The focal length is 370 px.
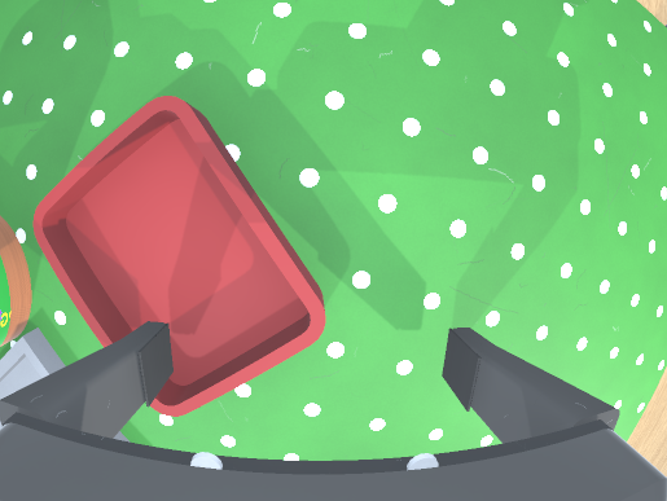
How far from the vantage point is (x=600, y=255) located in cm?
14.0

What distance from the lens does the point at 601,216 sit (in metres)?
0.137

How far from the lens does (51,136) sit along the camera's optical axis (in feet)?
0.377

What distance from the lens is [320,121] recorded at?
123 millimetres

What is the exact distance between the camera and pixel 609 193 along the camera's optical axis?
0.444ft

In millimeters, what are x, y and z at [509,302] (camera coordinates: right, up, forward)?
(72, -21, 139)

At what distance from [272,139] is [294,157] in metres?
0.010

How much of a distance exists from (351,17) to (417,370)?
5.45 inches

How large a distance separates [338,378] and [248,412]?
40 millimetres

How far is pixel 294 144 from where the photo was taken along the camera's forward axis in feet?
0.406

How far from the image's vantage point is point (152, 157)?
0.386 ft

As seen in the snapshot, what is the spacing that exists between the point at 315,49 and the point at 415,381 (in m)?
0.133

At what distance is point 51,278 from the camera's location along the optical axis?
125 mm

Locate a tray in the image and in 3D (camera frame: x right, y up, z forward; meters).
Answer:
(179,254), at (-0.055, -0.002, 0.124)

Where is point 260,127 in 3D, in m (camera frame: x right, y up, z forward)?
(-0.025, 0.043, 0.122)
